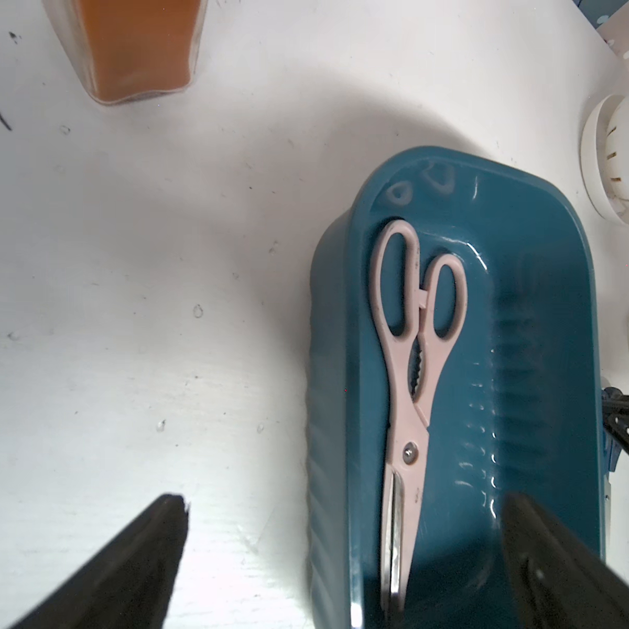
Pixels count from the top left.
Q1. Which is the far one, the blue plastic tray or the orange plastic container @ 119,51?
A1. The blue plastic tray.

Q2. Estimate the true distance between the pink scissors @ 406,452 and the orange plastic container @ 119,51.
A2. Around 20.9 cm.

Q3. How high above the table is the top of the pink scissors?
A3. Around 1.5 cm.

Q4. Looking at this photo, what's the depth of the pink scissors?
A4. Around 19.9 cm.

